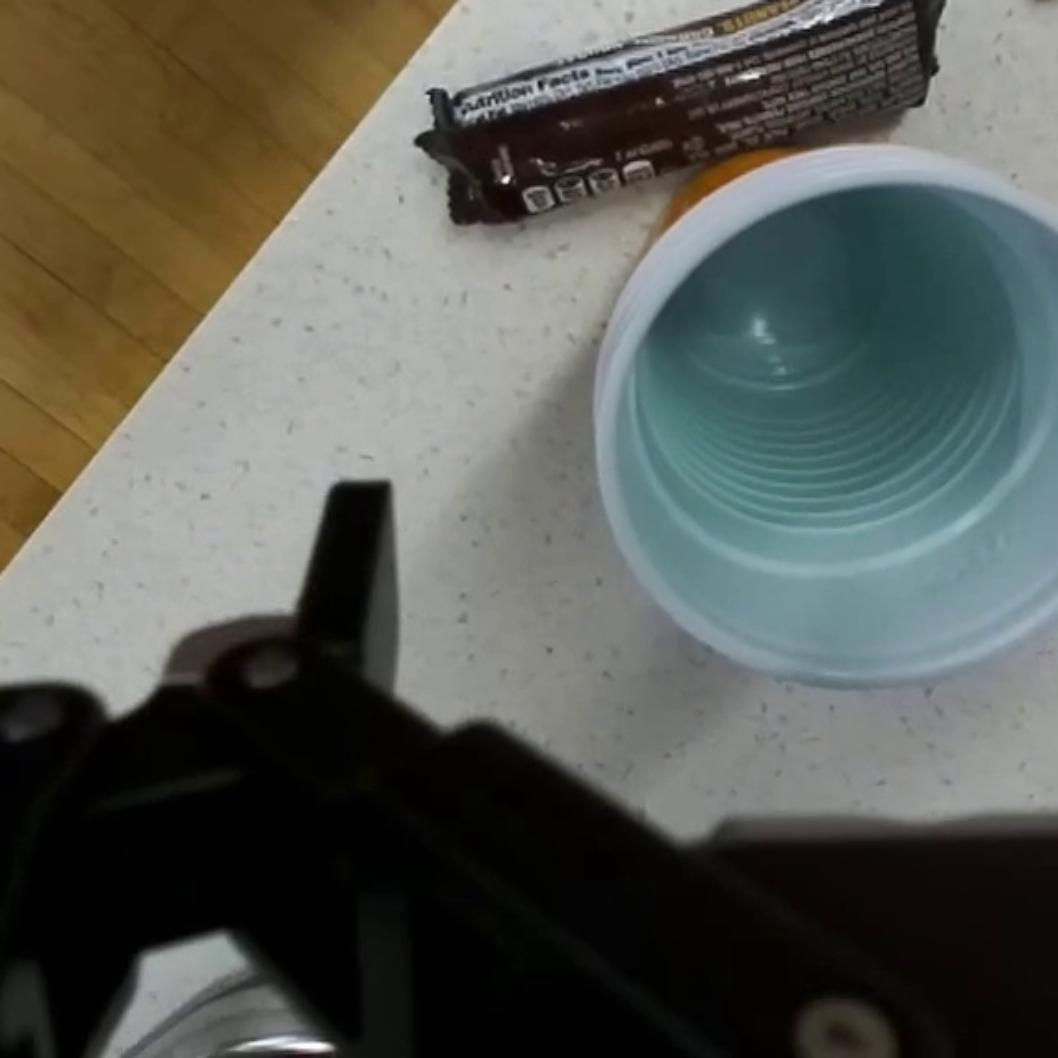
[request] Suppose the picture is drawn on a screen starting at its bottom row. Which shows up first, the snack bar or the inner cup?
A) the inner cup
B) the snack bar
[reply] A)
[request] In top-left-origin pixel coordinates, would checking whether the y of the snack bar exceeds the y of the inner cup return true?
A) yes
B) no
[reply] B)
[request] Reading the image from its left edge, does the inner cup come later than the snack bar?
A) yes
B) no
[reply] A)
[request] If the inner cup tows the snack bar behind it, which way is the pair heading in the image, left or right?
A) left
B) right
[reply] B)
